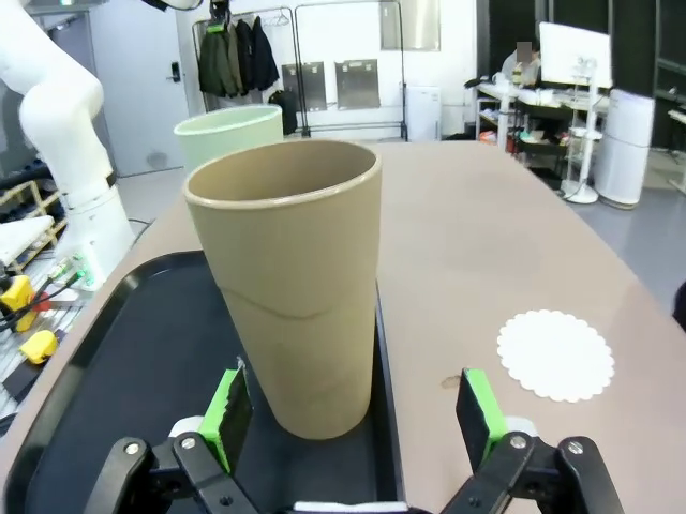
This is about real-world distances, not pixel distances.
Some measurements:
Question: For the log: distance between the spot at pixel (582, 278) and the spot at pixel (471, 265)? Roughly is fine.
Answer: roughly 12 centimeters

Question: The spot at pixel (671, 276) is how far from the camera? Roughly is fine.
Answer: 164 centimeters or so.

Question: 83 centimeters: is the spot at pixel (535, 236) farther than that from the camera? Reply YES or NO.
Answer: NO

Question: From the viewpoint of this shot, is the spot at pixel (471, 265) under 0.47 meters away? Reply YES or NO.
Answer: YES

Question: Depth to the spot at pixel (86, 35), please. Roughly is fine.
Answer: The spot at pixel (86, 35) sits about 306 centimeters away.

